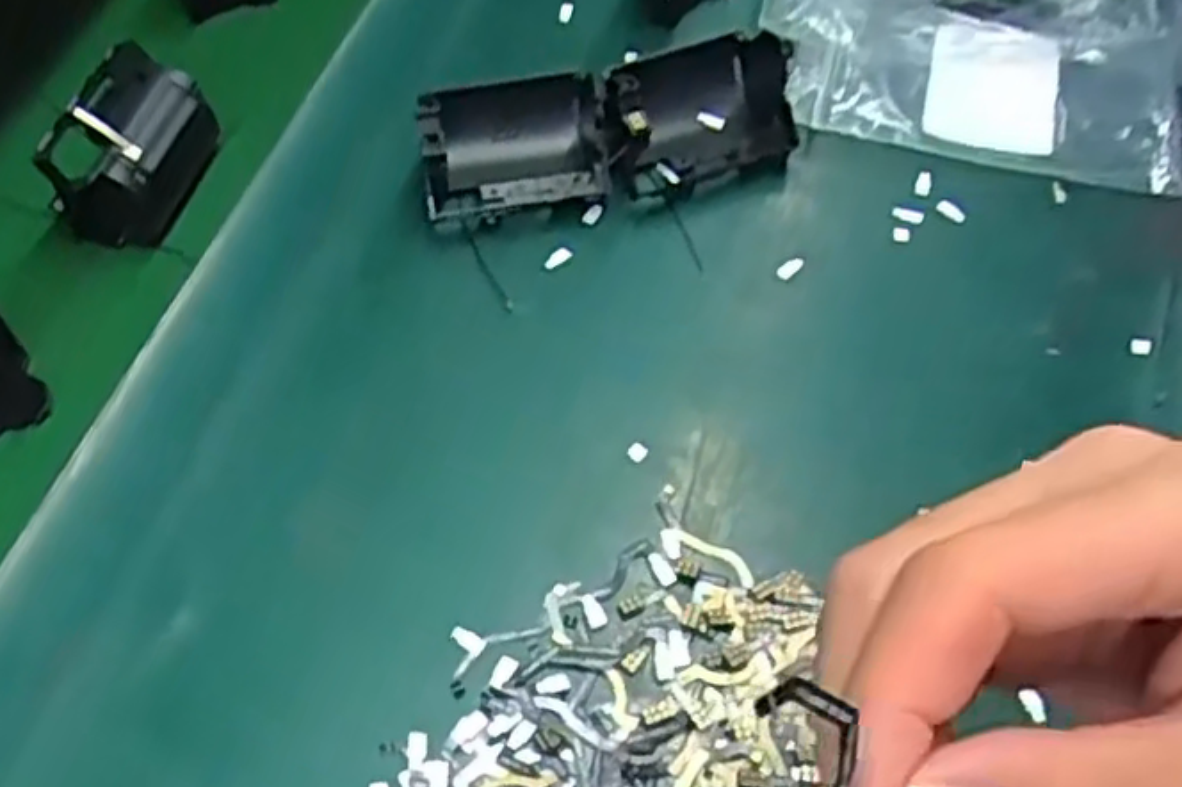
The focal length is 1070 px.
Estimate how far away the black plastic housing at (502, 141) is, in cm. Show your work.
Edges: (420, 151), (607, 151)
Real span ≈ 7.3 cm
Span in pixels = 607 - 420 = 187 px
Distance = focal length · real span / span in pixels = 1070 · 7.3 / 187 = 41.8 cm
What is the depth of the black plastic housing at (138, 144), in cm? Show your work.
Edges: (181, 71), (78, 237)
Real span ≈ 7.9 cm
Span in pixels = √((181 - 78)² + (237 - 71)²) = 195 px
Distance = focal length · real span / span in pixels = 1070 · 7.9 / 195 = 43.3 cm
